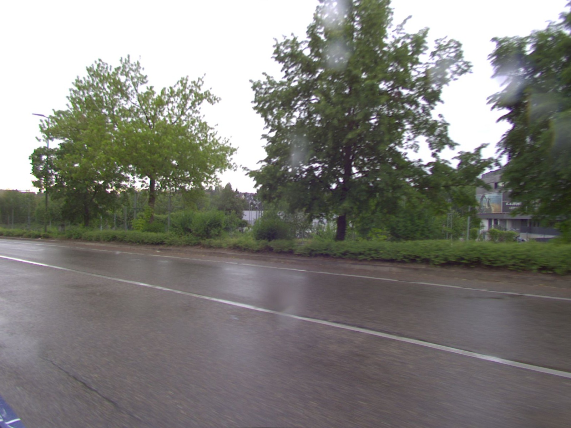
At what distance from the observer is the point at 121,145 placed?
15.0 metres

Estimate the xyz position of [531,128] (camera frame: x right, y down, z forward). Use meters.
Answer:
(6.59, -2.24, 9.92)

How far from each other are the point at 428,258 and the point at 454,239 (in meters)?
0.75

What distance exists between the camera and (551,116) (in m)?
9.49

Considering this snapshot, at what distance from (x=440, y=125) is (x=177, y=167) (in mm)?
12322

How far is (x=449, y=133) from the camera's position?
10098mm

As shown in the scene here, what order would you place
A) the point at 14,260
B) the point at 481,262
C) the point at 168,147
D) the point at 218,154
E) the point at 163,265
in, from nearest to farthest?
the point at 481,262 → the point at 163,265 → the point at 14,260 → the point at 168,147 → the point at 218,154

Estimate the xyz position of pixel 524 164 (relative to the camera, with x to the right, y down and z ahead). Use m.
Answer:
(6.47, -1.32, 10.05)

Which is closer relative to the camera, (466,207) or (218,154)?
(466,207)

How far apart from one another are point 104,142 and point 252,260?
9.93 metres

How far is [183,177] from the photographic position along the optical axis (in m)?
19.6

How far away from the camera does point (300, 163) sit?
12.9 meters

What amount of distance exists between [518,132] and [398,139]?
3.53m

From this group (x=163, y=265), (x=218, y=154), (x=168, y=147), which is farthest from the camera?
(x=218, y=154)

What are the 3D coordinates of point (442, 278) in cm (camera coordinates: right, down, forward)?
(337, 134, 786)

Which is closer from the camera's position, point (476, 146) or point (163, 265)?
point (163, 265)

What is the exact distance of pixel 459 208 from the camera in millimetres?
11976

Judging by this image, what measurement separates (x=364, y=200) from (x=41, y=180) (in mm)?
20439

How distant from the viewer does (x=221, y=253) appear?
12056 millimetres

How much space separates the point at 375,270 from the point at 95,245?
13.2m

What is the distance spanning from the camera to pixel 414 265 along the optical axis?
28.6ft

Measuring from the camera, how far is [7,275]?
8.28 metres
